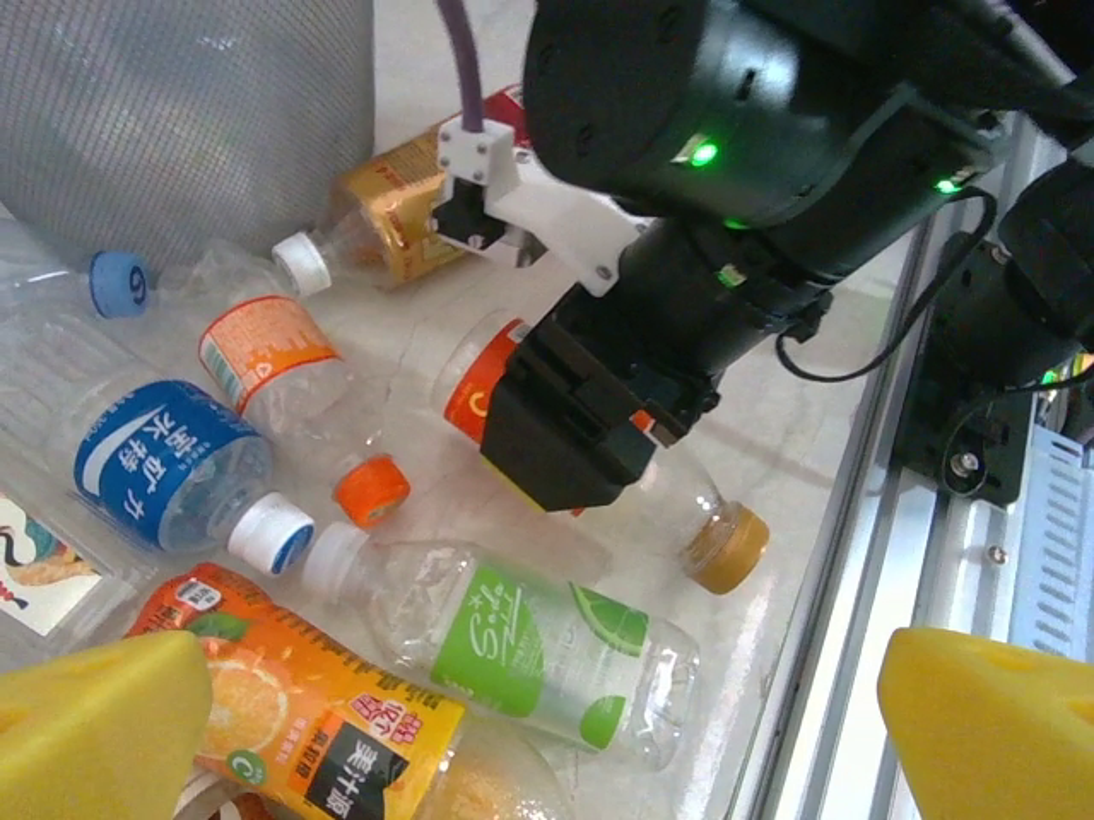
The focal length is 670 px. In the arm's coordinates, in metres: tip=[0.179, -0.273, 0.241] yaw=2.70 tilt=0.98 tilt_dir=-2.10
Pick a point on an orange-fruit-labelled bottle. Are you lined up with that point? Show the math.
Orange-fruit-labelled bottle: pixel (670, 513)
Spot straight below the gripper: (477, 746)
Offset right in the image ~ 0.084 m
Offset up in the image ~ 0.095 m
Image right, in the arm's axes = (cos(yaw), sin(yaw)) = (cos(2.70), sin(2.70)) = (-0.904, 0.427)
Image up, in the arm's axes = (-sin(yaw), cos(yaw)) = (-0.427, -0.904)
Move = offset right * image right + offset up * image up = 0.084 * (-0.904, 0.427) + 0.095 * (-0.427, -0.904) = (-0.117, -0.050) m
New position = tip + move = (0.179, -0.273) + (-0.117, -0.050) = (0.062, -0.323) m
Distance to move = sqrt((-0.117)**2 + (-0.050)**2) = 0.127 m
Lined up (within 0.02 m)? 0.127 >= 0.02, so no
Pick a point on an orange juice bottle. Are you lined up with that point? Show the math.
Orange juice bottle: pixel (317, 730)
Spot straight below the gripper: (477, 746)
Offset right in the image ~ -0.055 m
Offset up in the image ~ 0.005 m
Image right, in the arm's axes = (cos(yaw), sin(yaw)) = (cos(2.70), sin(2.70)) = (-0.904, 0.427)
Image up, in the arm's axes = (-sin(yaw), cos(yaw)) = (-0.427, -0.904)
Move = offset right * image right + offset up * image up = -0.055 * (-0.904, 0.427) + 0.005 * (-0.427, -0.904) = (0.048, -0.028) m
New position = tip + move = (0.179, -0.273) + (0.048, -0.028) = (0.227, -0.301) m
Distance to move = sqrt(0.048**2 + (-0.028)**2) = 0.056 m
Lined up (within 0.02 m)? 0.056 >= 0.02, so no
